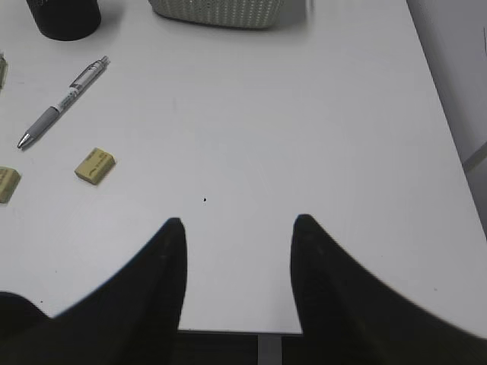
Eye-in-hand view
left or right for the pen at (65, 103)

Left, as far as I can tell.

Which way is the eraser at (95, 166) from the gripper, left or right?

From what I can see, left.

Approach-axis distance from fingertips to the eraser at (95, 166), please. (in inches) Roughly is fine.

Looks like 9 inches.

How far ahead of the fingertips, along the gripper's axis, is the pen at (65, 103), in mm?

The pen at (65, 103) is 289 millimetres ahead.

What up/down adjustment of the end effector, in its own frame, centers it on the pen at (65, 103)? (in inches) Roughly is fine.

It's 1 inch down in the gripper's frame.

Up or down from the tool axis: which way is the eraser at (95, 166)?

Go down.

